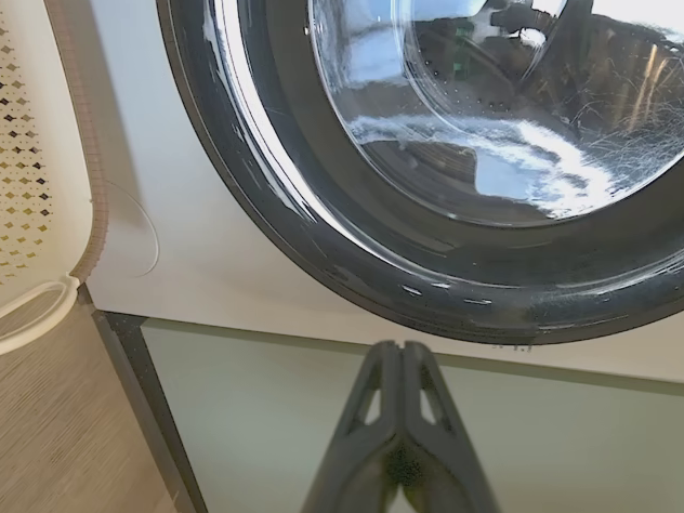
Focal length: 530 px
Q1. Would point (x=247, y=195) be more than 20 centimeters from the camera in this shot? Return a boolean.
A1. true

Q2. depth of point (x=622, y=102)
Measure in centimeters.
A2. The depth is 36.9 centimeters.

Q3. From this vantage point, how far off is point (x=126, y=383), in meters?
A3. 0.732 meters from the camera.

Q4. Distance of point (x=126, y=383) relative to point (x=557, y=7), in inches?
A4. Best guess: 26.1 inches.

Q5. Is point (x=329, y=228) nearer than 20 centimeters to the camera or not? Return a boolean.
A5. false

